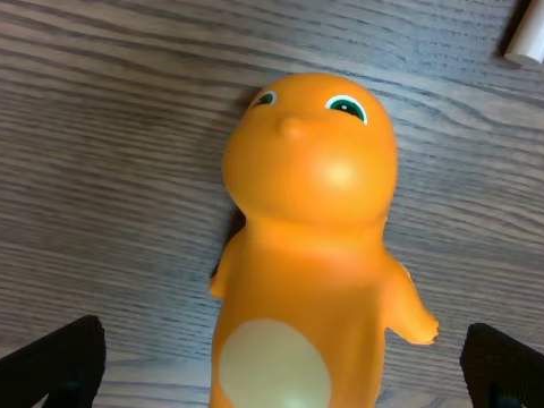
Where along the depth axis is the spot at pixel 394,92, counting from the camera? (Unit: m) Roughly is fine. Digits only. 0.16
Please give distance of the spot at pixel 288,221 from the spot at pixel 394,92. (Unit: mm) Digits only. 91
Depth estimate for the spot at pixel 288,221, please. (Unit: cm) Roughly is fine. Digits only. 11
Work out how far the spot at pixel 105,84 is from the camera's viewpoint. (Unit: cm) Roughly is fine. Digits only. 16
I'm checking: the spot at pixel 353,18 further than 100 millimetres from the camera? yes
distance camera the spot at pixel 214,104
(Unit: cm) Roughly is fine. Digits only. 16
